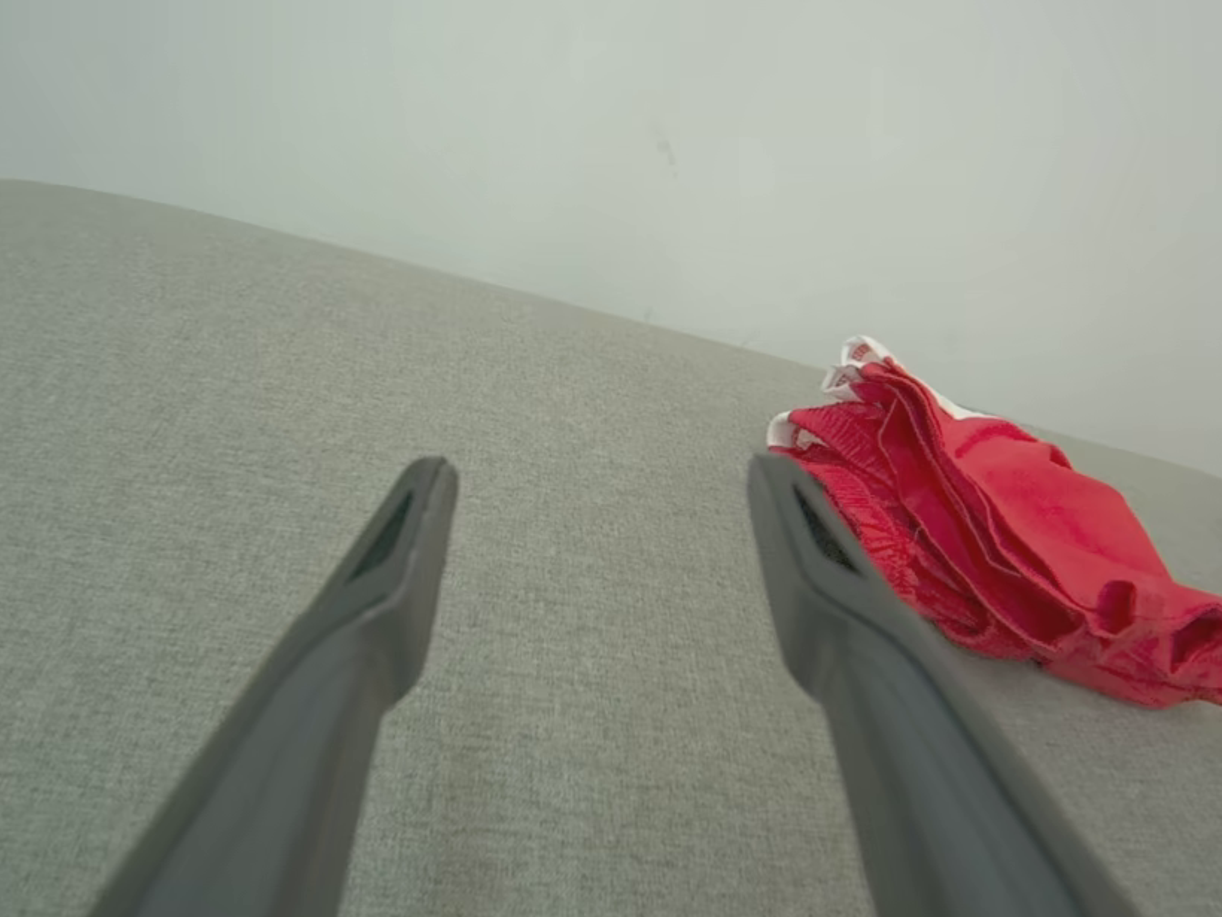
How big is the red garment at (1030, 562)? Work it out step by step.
Real size ≈ 16.8 cm
Edges: (835, 404), (1197, 698)
Apparent size = √((1197 - 835)² + (698 - 404)²) = 466 px
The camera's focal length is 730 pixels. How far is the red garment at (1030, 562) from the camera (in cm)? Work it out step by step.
Distance from the camera = focal length × real size / apparent size = 730 × 16.8 / 466 = 26.3 cm
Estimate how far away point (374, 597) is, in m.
0.076
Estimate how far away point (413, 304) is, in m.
0.376
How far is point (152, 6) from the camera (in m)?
0.532
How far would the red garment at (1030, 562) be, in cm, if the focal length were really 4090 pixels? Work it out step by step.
Distance from the camera = focal length × real size / apparent size = 4090 × 16.8 / 466 = 147.5 cm
